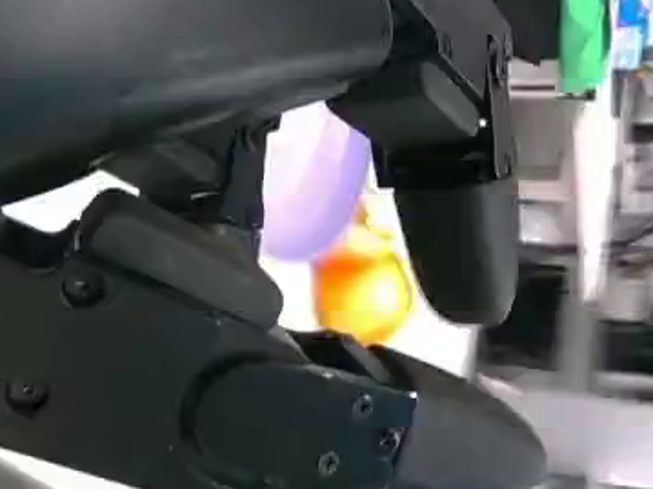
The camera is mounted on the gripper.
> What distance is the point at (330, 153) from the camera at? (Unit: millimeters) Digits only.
416
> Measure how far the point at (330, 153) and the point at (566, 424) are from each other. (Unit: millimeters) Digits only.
2351
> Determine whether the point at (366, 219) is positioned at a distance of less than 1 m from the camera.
Yes
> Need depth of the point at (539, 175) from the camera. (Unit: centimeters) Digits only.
124.2
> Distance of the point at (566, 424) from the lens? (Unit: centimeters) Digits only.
248.9
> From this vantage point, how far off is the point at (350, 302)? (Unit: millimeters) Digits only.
424
